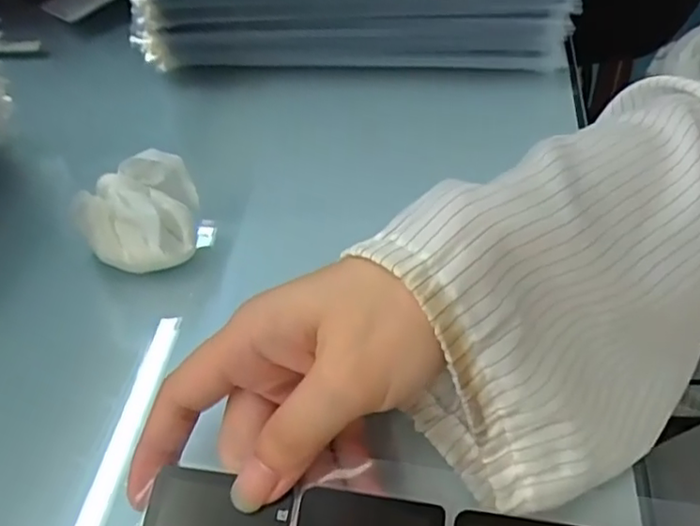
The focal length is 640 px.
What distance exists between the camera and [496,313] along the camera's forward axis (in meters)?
0.207

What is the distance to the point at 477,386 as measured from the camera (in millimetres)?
206

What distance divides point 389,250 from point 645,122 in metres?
0.156

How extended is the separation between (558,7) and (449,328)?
28.3cm

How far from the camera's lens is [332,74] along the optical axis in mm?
440

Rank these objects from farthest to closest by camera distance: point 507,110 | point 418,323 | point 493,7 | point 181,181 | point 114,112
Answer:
point 114,112, point 507,110, point 493,7, point 181,181, point 418,323

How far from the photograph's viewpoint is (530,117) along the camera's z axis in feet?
1.547

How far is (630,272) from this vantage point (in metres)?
0.238

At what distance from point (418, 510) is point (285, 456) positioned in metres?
0.050

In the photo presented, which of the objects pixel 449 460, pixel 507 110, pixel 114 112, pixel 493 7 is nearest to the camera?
pixel 449 460

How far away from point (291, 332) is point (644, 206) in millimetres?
148

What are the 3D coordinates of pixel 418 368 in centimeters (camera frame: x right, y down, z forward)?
(2.2, 3.3, 20.2)

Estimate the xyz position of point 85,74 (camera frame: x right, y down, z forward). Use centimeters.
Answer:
(-20.4, -14.5, 49.3)

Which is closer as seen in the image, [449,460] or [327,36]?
[449,460]

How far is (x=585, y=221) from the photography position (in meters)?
0.232

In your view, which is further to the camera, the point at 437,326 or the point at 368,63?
the point at 368,63

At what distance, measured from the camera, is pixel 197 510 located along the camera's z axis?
22.3 cm

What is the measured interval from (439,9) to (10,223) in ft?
1.218

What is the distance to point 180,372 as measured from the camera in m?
0.227

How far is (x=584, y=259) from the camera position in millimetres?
227

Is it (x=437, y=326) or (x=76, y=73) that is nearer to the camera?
(x=437, y=326)

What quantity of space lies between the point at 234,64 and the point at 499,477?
13.01 inches

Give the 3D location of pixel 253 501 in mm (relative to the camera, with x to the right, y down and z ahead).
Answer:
(-33, 81, 218)
